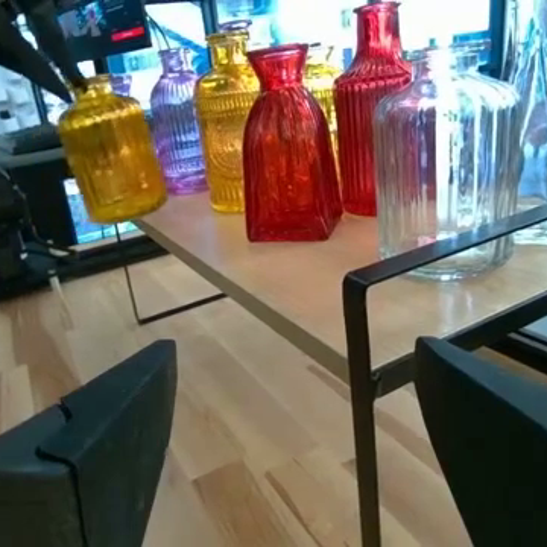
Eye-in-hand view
To shift a digital zoom from framing the red vase at pixel [294, 210] to framing the yellow vase at pixel [105, 131], which horizontal direction must the view pan in the image, left or right?

left

Which way, right or left, should the view swing so the shot moves off the red vase at pixel [294, 210] and onto the yellow vase at pixel [105, 131]?

left

